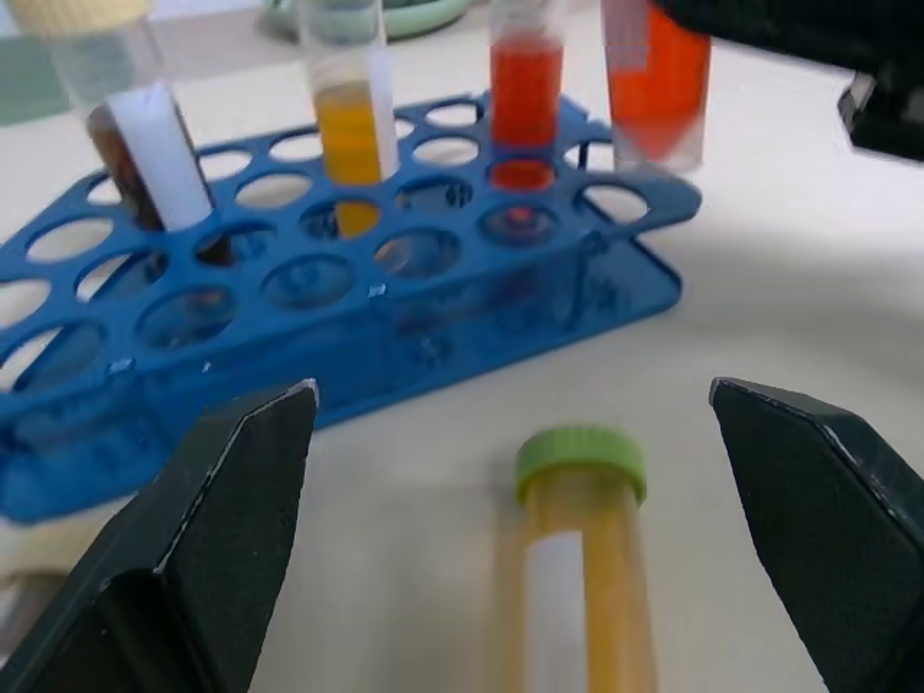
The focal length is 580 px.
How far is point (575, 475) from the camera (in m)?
0.145
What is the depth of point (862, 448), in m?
0.069
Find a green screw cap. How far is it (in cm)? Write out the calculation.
Position in the image: (572, 446)
Edge pixels: (517, 462), (644, 465)
Apparent size = √((644 − 517)² + (465 − 462)²) = 127 px
Real size ≈ 3.3 cm
Depth = focal length × real size ÷ apparent size = 580 × 3.3 ÷ 127 = 15.1 cm
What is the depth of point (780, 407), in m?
0.081
